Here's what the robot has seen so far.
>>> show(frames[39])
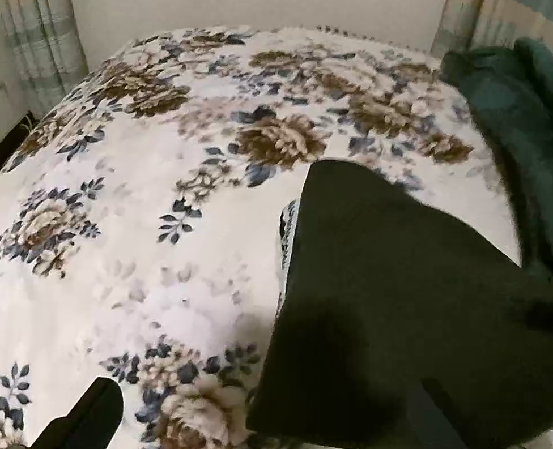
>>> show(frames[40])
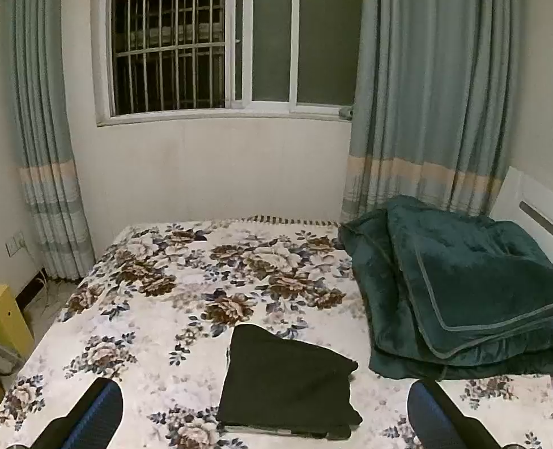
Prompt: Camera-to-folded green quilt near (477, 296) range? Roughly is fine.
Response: 80 cm

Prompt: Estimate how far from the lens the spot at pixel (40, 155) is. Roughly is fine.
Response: 161 cm

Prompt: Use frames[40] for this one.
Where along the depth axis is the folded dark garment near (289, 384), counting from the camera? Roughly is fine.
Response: 71 cm

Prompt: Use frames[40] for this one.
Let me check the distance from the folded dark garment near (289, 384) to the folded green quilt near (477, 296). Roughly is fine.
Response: 54 cm

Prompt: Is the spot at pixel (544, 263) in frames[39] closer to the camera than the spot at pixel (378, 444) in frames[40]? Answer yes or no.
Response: yes

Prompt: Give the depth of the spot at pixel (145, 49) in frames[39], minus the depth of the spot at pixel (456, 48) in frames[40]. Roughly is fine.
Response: -49 cm

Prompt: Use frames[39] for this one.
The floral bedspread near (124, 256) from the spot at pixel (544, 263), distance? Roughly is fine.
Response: 62 cm

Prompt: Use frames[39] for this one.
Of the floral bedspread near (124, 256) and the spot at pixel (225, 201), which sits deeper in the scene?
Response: the spot at pixel (225, 201)

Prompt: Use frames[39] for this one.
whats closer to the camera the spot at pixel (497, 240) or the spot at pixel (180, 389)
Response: the spot at pixel (180, 389)

